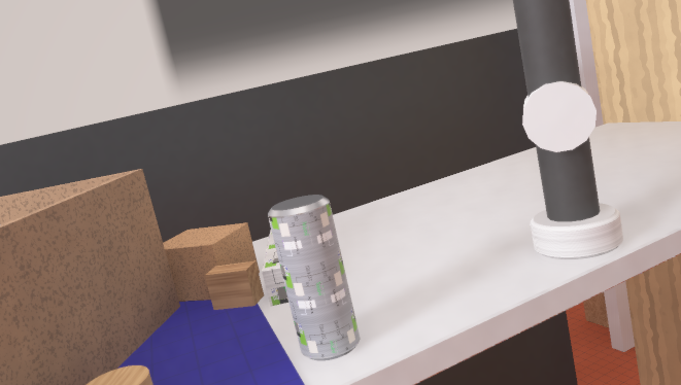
<question>Distance of point (202, 208) from the lens?</question>
<answer>1178 mm</answer>
<question>checking depth order, the block at (234, 285) or the can at (314, 277) nearer the camera?</question>
<answer>the can</answer>
<question>Is it the case that point (606, 229) lies farther from the camera than point (292, 221)? (Y/N)</question>
<answer>Y</answer>
<question>Kindly provide the distance between the block at (234, 285) and the box at (205, 255).</question>
<answer>61 mm</answer>
